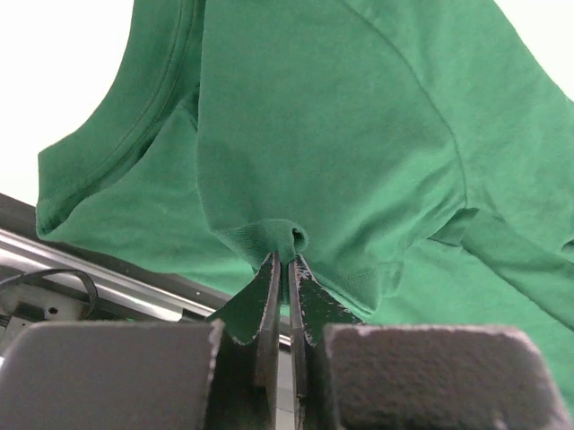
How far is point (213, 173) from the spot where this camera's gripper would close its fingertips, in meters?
0.078

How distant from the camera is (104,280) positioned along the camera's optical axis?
251 mm

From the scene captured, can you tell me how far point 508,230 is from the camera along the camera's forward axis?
0.289 m

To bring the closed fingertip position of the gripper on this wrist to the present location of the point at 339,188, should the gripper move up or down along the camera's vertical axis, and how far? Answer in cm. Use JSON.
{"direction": "up", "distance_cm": 3.8}

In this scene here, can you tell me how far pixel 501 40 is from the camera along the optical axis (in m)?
0.214

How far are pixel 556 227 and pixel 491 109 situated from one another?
11.8 centimetres

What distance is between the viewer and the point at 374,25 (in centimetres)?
19.6

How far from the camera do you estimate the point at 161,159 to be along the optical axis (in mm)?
199

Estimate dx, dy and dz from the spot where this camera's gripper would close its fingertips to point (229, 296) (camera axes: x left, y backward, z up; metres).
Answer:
(0.046, -0.129, -0.042)

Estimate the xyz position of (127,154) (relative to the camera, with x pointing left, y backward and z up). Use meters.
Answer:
(0.093, -0.202, 0.038)

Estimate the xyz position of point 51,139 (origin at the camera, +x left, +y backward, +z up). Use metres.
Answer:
(0.140, -0.205, 0.048)

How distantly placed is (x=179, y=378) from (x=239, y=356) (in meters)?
0.014

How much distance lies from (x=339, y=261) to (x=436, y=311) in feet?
0.445

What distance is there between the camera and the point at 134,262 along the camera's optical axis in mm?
227

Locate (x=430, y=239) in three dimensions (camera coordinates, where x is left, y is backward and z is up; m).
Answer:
(-0.112, -0.277, -0.015)

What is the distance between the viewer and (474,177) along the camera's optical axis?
0.252m

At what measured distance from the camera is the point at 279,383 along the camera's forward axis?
0.320 meters

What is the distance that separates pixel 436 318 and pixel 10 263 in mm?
337

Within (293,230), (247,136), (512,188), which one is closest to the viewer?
(293,230)

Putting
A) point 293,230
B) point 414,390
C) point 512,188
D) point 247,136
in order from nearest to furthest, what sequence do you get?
point 414,390 → point 293,230 → point 247,136 → point 512,188

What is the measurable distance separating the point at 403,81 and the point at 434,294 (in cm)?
18.5

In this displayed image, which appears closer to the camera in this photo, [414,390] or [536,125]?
[414,390]

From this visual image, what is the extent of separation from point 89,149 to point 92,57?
1.95 inches

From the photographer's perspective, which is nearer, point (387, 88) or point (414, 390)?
point (414, 390)

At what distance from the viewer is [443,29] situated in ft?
0.662

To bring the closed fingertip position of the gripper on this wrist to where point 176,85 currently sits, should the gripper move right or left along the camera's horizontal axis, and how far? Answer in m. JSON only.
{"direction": "left", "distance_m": 0.061}
